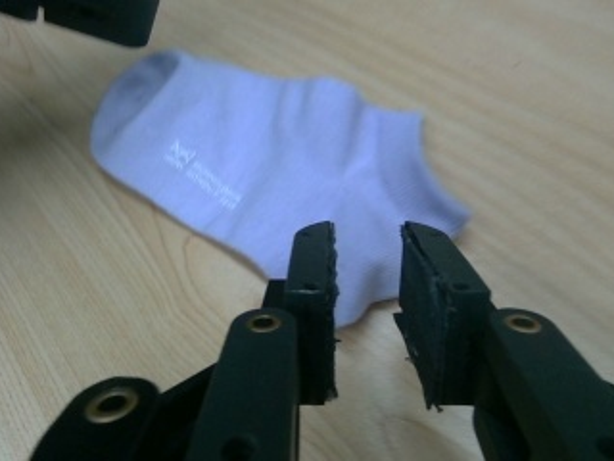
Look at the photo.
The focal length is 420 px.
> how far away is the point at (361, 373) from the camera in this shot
Maybe 12.9 centimetres.
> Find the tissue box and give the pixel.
I can't spot any tissue box.
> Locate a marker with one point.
I can't tell, because I don't see any marker.
